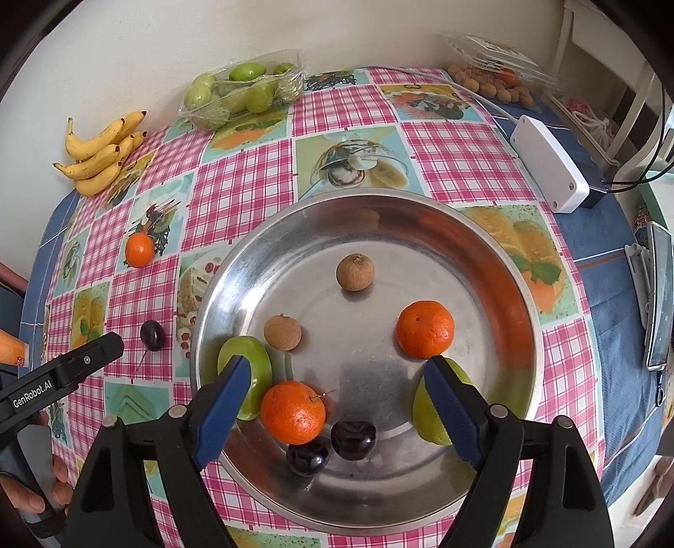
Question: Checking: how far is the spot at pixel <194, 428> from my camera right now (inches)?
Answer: Estimated at 2.4 in.

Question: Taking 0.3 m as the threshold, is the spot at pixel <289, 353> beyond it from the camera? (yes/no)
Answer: no

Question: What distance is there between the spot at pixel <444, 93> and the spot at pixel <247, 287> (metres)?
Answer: 0.366 m

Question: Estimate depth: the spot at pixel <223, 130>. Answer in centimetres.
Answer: Roughly 28.9 cm.

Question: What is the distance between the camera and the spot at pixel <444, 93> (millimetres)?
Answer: Depth: 267 mm.

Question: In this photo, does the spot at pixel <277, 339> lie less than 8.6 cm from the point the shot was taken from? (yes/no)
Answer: no

